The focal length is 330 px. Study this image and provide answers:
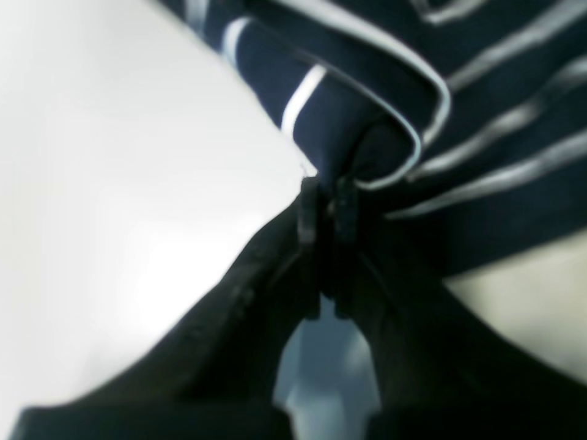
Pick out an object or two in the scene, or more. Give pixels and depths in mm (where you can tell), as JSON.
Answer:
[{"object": "t-shirt", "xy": [398, 104]}, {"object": "table", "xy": [55, 153], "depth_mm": 134}]

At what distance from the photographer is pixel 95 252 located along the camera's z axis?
0.128 meters

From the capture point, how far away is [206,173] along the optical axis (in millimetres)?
133

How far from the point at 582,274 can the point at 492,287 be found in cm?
3.8

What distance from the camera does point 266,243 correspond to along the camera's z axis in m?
0.084

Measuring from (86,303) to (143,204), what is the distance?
4.0 cm

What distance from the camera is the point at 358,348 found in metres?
0.115

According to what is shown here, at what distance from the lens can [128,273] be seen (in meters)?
0.127

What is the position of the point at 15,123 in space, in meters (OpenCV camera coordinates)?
(-0.103, -0.036, 0.136)

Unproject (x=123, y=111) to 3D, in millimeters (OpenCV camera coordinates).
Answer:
(-65, -42, 137)

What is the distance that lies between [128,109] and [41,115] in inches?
1.23

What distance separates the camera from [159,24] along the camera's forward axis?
0.463 feet

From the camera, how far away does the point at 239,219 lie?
130 millimetres

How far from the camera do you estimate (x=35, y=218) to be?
13.0cm

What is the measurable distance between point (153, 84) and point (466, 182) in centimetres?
12.8
